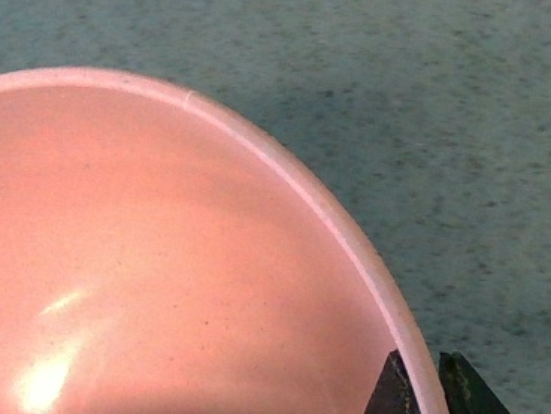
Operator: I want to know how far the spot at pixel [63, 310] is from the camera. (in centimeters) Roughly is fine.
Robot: The camera is 15 cm from the spot at pixel [63, 310].
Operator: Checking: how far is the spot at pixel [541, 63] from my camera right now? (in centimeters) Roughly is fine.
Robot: Looks like 23 cm.
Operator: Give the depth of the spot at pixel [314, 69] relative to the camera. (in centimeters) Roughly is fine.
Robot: Somewhere near 27 cm.
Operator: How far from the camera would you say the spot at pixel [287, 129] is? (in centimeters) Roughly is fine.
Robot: The depth is 26 cm.
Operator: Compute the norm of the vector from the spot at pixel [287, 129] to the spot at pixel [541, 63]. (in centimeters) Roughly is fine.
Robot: 11 cm
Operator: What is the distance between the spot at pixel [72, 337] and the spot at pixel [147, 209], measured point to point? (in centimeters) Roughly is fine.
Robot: I'd say 4 cm.
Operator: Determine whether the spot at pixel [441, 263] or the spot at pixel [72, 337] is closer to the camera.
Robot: Going with the spot at pixel [72, 337].
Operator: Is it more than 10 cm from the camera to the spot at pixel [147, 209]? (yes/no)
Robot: yes
